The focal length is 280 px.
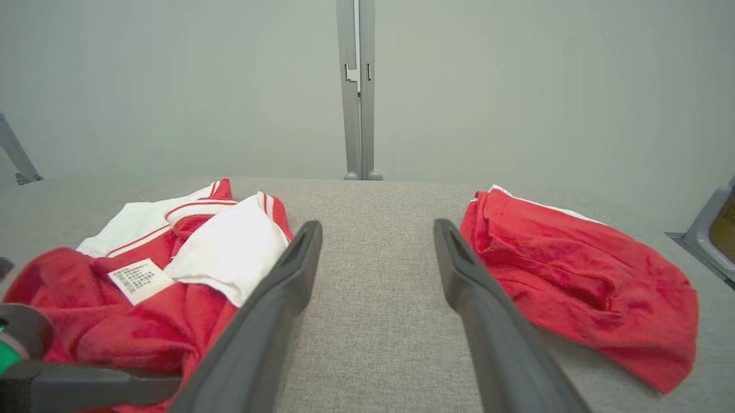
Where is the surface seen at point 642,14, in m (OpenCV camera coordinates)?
(0.512, -0.354, 0.493)

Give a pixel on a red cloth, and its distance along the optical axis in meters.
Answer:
(574, 276), 0.179 meters

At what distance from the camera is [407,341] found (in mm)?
188

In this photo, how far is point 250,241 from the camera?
211mm

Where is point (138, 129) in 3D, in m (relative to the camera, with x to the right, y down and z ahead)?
(-0.539, -0.177, 0.650)

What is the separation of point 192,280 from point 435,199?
0.825ft

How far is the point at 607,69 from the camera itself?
551 mm

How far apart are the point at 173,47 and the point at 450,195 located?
612mm

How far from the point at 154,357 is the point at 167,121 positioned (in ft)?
2.17

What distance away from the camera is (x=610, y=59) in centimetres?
54.1

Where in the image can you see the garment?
(143, 321)

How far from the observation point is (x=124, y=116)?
2.072 ft

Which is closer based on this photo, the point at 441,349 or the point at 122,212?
the point at 441,349

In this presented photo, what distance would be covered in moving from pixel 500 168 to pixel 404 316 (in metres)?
0.59

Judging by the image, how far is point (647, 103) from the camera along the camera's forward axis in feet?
1.87

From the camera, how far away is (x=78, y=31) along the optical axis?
0.54m

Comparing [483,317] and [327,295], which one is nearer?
[483,317]

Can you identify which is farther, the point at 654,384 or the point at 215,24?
the point at 215,24

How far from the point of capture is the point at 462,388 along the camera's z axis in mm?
165
